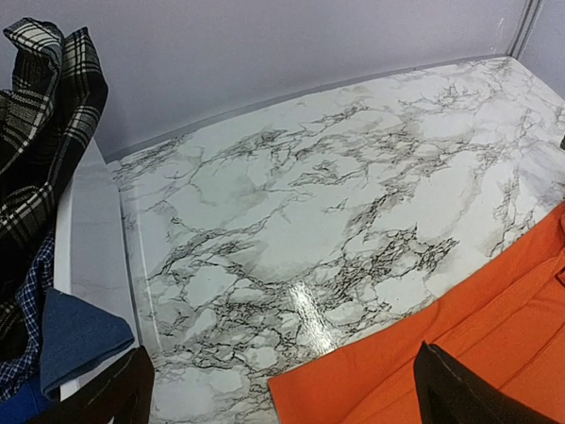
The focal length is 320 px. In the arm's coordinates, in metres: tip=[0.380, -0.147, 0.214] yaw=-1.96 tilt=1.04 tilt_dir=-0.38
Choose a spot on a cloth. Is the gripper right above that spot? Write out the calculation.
Cloth: at (82, 334)
Going straight down, the gripper lands at: (290, 388)
Offset right in the image ≈ -0.100 m
Offset up in the image ≈ 0.011 m
Image right, in the arm's axes = (cos(yaw), sin(yaw)) = (cos(-1.96), sin(-1.96)) = (-0.379, -0.925)
Image up, in the arm's axes = (-sin(yaw), cos(yaw)) = (0.925, -0.379)
Move = offset right × image right + offset up × image up = -0.100 × (-0.379, -0.925) + 0.011 × (0.925, -0.379) = (0.048, 0.088) m
Goal = tip + move = (0.380, -0.147) + (0.048, 0.088) = (0.428, -0.059) m
Distance to move = √(0.048² + 0.088²) = 0.100 m
Lined up (within 0.02 m)? 0.100 ≥ 0.02, so no
